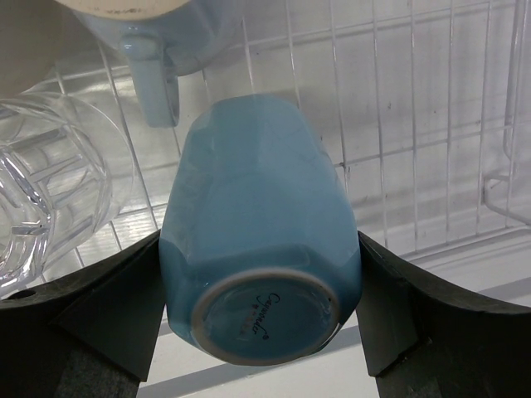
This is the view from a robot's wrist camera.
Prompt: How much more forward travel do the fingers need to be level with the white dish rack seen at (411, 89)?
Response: 14.8 centimetres

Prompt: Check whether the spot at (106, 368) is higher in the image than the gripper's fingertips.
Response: no

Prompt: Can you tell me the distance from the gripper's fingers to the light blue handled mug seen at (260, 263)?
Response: 5.0 centimetres

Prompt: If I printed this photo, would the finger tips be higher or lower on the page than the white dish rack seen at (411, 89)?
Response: lower

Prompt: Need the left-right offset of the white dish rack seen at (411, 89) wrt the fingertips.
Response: 11.4 centimetres to the right

